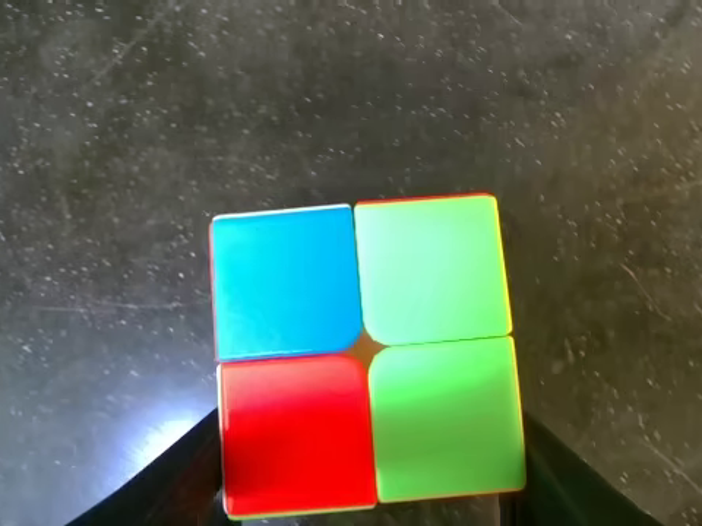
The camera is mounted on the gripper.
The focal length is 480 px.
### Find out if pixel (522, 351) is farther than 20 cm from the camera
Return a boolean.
false

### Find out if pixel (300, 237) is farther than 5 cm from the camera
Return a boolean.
true

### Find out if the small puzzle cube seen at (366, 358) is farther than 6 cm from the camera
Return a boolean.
true

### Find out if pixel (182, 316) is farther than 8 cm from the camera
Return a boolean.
true

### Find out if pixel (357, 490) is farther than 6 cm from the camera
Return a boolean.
true

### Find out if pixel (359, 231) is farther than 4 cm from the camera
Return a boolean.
true

